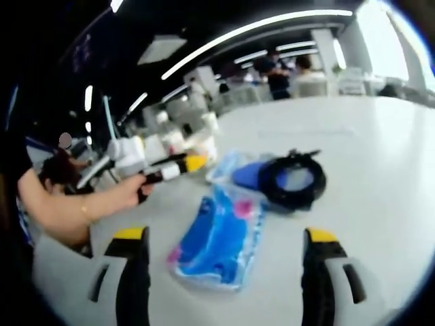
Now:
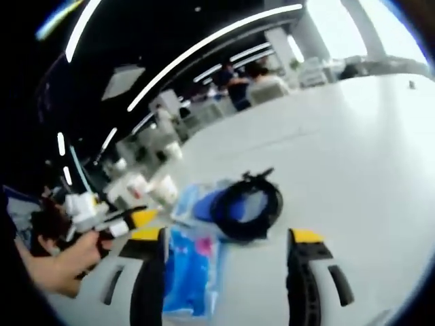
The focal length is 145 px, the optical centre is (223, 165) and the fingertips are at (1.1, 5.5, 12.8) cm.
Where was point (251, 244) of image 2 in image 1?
[291, 216]
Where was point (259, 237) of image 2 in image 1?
[302, 208]
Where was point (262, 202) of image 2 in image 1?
[307, 178]
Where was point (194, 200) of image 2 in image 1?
[233, 167]
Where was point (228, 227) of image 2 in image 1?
[273, 194]
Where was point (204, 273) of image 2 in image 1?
[240, 237]
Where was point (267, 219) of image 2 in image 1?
[313, 193]
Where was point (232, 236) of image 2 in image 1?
[275, 202]
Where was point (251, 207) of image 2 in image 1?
[296, 180]
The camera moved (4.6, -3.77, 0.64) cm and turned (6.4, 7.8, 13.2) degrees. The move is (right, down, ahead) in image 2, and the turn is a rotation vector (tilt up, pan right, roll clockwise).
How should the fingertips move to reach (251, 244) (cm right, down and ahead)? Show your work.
Same point in image 1: (291, 216)
Lens distortion: too large to triangulate
Depth by eye: about 16.7 cm
Right of the camera: about 3.7 cm
Down from the camera: about 10.5 cm
Offset = (right, down, depth) - fingertips = (3.7, 10.5, 16.7) - (1.1, 5.5, 12.8) = (2.6, 5.0, 3.9) cm
Between the fingers? no
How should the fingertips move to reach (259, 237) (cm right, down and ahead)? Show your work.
Same point in image 1: (302, 208)
Lens distortion: too large to triangulate
Depth by eye: about 15.5 cm
Right of the camera: about 4.4 cm
Down from the camera: about 8.7 cm
Offset = (right, down, depth) - fingertips = (4.4, 8.7, 15.5) - (1.1, 5.5, 12.8) = (3.3, 3.2, 2.7) cm
Between the fingers? no
